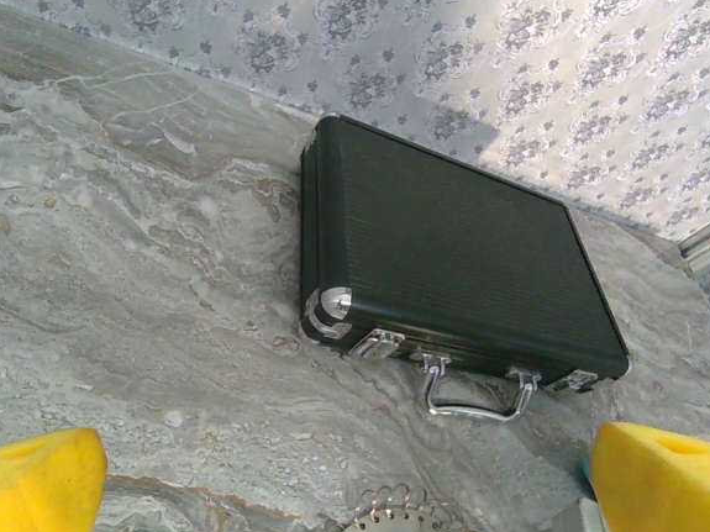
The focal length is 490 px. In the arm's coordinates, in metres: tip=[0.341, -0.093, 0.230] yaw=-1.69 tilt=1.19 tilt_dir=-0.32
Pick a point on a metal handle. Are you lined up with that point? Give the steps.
Metal handle: pixel (435, 363)
Where the gripper would land if lowered vertically: below the picture
Gap right in the picture ≈ 0.166 m
Gap up in the picture ≈ 0.148 m
Picture right, in the arm's axes = (cos(yaw), sin(yaw)) = (cos(-1.69), sin(-1.69)) = (-0.119, -0.993)
Picture up, in the arm's axes = (-sin(yaw), cos(yaw)) = (0.993, -0.119)
Move = gap right * picture right + gap up * picture up = 0.166 * (-0.119, -0.993) + 0.148 * (0.993, -0.119) = (0.127, -0.182) m
New position = tip + move = (0.341, -0.093) + (0.127, -0.182) = (0.468, -0.275) m
Length of the move = sqrt(0.127^2 + (-0.182)^2) = 0.222 m
Lined up (within 0.02 m)? 0.222 >= 0.02, so no
